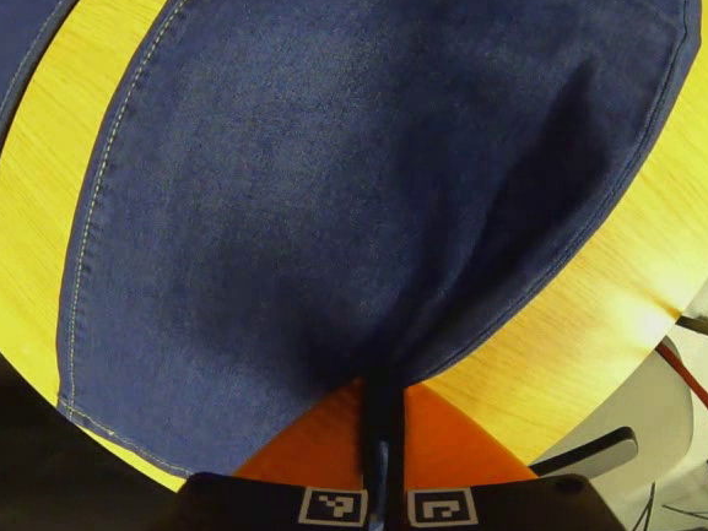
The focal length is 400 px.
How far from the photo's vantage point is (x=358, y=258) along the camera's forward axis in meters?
0.124

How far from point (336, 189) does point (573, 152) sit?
7.5cm

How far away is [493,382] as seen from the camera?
13.6cm

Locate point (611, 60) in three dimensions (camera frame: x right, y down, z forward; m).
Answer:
(0.082, -0.073, 0.090)

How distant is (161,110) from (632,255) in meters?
0.181

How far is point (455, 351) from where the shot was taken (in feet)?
0.410

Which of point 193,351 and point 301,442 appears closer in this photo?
point 301,442

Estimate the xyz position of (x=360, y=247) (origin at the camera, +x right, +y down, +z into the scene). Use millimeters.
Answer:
(2, -6, 123)

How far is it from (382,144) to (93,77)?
0.137m

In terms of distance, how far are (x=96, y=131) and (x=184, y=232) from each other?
72 mm

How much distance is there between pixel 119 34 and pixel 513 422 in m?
0.252

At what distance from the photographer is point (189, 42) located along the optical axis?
0.111 metres

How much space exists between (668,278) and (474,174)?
92 millimetres

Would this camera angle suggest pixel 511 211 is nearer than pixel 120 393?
Yes

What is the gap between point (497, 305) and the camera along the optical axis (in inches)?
4.65

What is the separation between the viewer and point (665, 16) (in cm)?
7.8

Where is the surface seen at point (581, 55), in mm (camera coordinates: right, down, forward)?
(71, -74, 91)

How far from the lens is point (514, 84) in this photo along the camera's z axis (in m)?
0.099

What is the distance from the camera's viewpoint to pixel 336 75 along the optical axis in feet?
0.348

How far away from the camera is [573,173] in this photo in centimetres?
10.4
